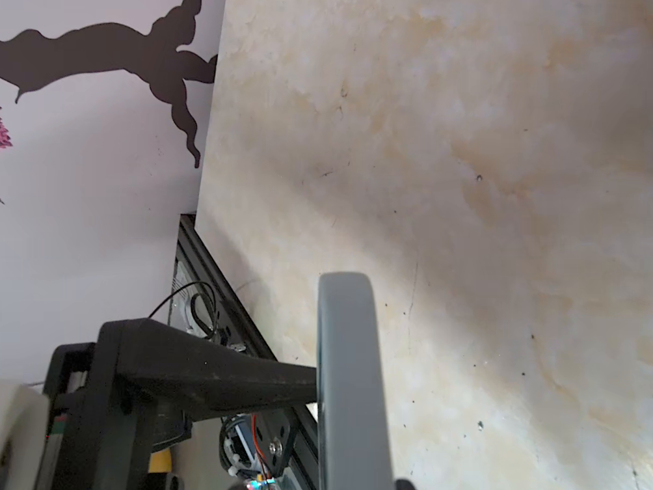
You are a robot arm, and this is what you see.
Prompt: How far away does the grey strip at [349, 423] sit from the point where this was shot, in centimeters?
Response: 7.7 centimeters or so.

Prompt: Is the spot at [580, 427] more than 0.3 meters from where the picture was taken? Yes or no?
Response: no

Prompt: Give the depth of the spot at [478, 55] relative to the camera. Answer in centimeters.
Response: Close to 24.1 centimeters.

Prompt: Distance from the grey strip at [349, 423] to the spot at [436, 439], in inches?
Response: It comes to 8.3 inches.

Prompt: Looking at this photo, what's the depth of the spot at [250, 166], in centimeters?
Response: Somewhere near 48.2 centimeters.

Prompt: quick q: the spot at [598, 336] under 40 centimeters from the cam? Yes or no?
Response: yes

